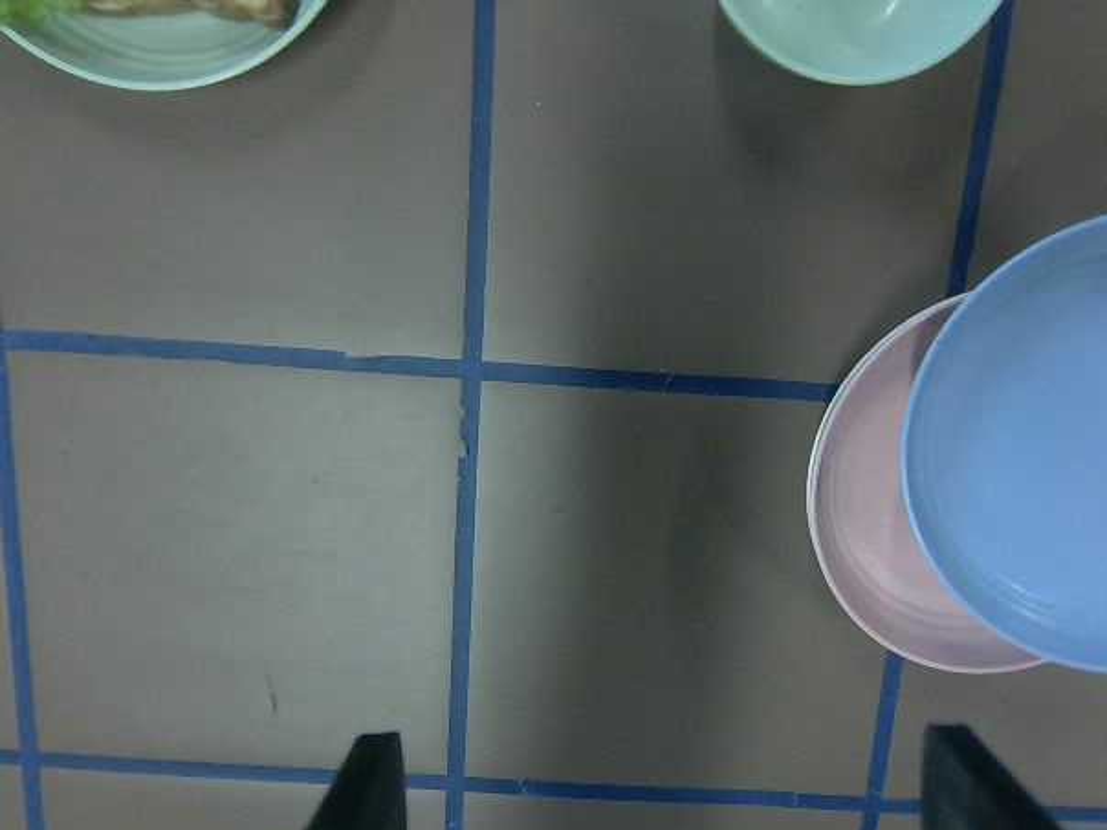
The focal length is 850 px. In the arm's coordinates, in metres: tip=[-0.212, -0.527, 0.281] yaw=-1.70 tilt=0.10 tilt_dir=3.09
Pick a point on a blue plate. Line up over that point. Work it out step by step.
Blue plate: at (1040, 404)
Going straight down, the gripper lands at: (610, 436)
Offset right in the image ≈ 0.223 m
Offset up in the image ≈ 0.017 m
Image right, in the arm's axes = (cos(yaw), sin(yaw)) = (cos(-1.70), sin(-1.70)) = (-0.129, -0.992)
Image up, in the arm's axes = (-sin(yaw), cos(yaw)) = (0.992, -0.129)
Move = offset right × image right + offset up × image up = 0.223 × (-0.129, -0.992) + 0.017 × (0.992, -0.129) = (-0.012, -0.223) m
New position = tip + move = (-0.212, -0.527) + (-0.012, -0.223) = (-0.224, -0.750) m
Length of the move = √((-0.012)² + (-0.223)²) = 0.223 m
Already lined up (within 0.02 m)? 0.223 ≥ 0.02, so no
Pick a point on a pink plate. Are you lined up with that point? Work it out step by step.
Pink plate: at (882, 578)
Going straight down, the gripper lands at: (610, 436)
Offset right in the image ≈ 0.146 m
Offset up in the image ≈ -0.078 m
Image right, in the arm's axes = (cos(yaw), sin(yaw)) = (cos(-1.70), sin(-1.70)) = (-0.129, -0.992)
Image up, in the arm's axes = (-sin(yaw), cos(yaw)) = (0.992, -0.129)
Move = offset right × image right + offset up × image up = 0.146 × (-0.129, -0.992) + (-0.078) × (0.992, -0.129) = (-0.096, -0.135) m
New position = tip + move = (-0.212, -0.527) + (-0.096, -0.135) = (-0.308, -0.662) m
Length of the move = √((-0.096)² + (-0.135)²) = 0.166 m
Lined up (within 0.02 m)? 0.166 ≥ 0.02, so no
